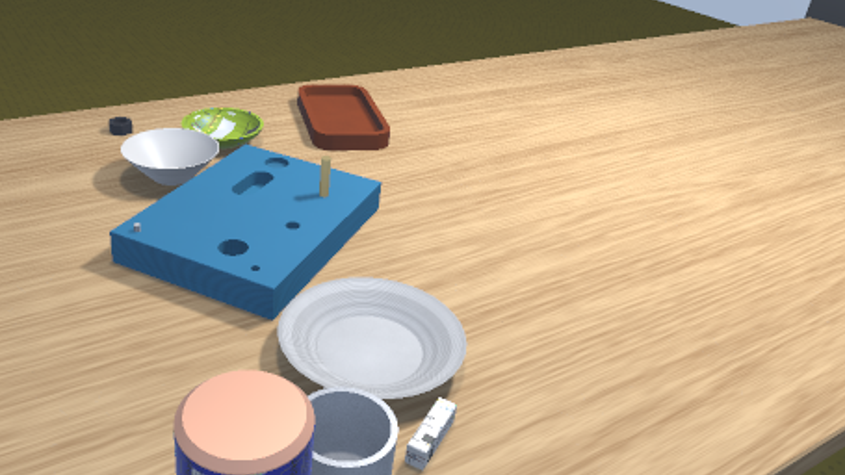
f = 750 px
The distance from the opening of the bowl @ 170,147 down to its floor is 3.3 cm.
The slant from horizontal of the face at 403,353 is 0°.
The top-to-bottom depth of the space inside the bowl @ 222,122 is 1.9 cm.
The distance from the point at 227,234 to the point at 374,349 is 17.2 cm.
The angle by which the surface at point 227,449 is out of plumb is 88°.
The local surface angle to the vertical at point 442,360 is 60°.
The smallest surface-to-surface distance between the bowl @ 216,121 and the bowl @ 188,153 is 1.2 cm.
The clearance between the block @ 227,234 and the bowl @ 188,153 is 0.7 cm.
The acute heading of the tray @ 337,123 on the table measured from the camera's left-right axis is 73°.
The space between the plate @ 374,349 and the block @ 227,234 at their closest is 1.3 cm.
